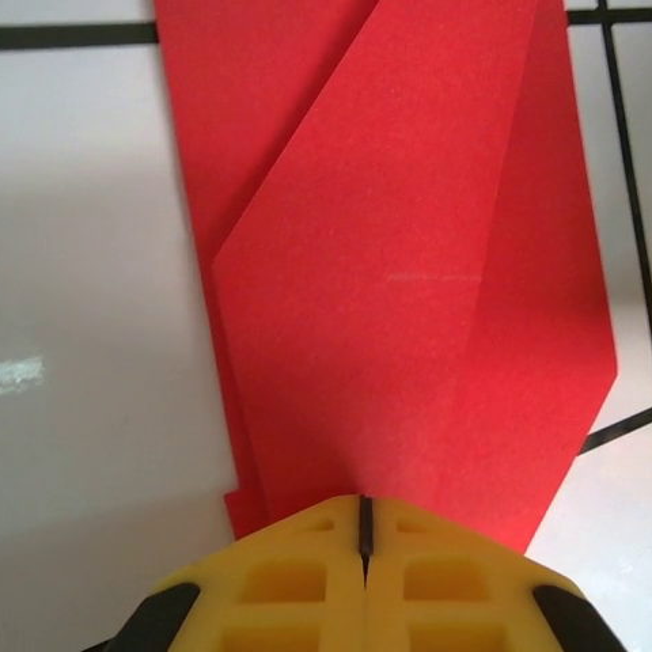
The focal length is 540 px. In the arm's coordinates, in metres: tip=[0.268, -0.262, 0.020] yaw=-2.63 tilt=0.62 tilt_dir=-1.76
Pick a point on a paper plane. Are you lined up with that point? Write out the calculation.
Paper plane: pixel (401, 298)
Spot straight below the gripper: (338, 502)
Gap right in the picture: about 0.009 m
Gap up in the picture: about 0.040 m
Picture right, in the arm's axes = (cos(yaw), sin(yaw)) = (cos(-2.63), sin(-2.63)) = (-0.872, -0.490)
Picture up, in the arm's axes = (-sin(yaw), cos(yaw)) = (0.490, -0.872)
Move = gap right * picture right + gap up * picture up = 0.009 * (-0.872, -0.490) + 0.040 * (0.490, -0.872) = (0.012, -0.039) m
Target = tip + move = (0.268, -0.262) + (0.012, -0.039) = (0.280, -0.301) m
Distance to move = sqrt(0.012^2 + (-0.039)^2) = 0.041 m
Lined up (within 0.02 m)? 0.041 >= 0.02, so no
